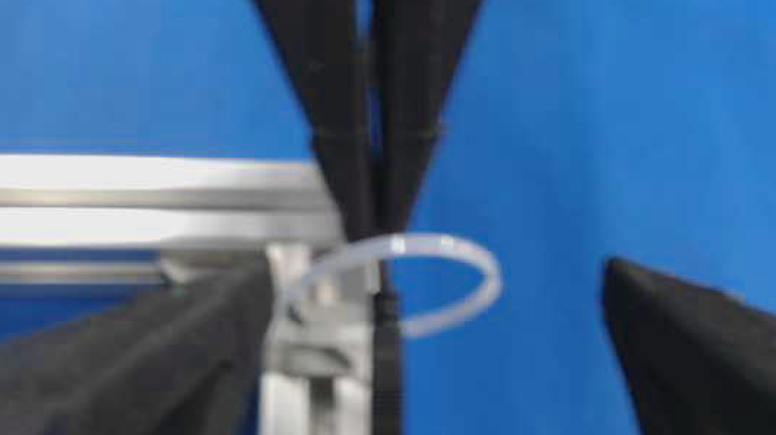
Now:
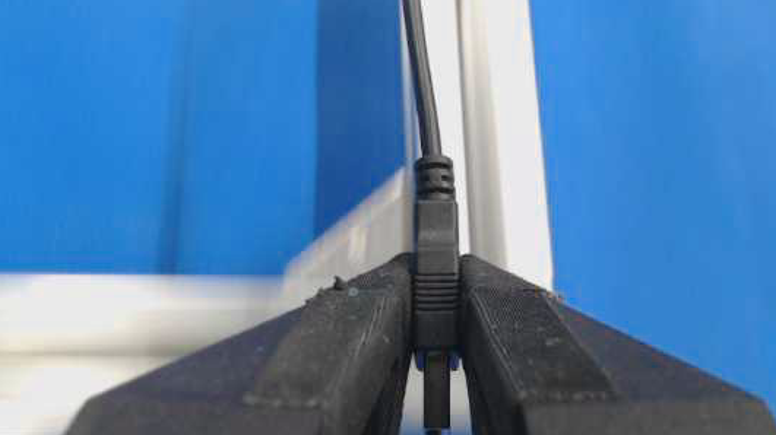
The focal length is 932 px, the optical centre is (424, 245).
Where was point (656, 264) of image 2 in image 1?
out of view
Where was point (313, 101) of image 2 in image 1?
out of view
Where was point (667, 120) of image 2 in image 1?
out of view
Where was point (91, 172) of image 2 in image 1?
out of view
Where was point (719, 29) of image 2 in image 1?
out of view
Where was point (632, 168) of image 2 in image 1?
out of view
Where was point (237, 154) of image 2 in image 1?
out of view
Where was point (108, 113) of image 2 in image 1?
out of view
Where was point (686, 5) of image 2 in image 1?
out of view
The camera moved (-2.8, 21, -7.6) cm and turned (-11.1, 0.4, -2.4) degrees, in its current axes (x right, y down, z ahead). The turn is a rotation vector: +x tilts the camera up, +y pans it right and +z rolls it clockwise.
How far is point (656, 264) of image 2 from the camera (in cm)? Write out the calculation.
In image 1: out of view, so can't triangulate
Depth ≈ 22.2 cm
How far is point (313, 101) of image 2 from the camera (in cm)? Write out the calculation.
In image 1: out of view, so can't triangulate
Depth ≈ 23.0 cm
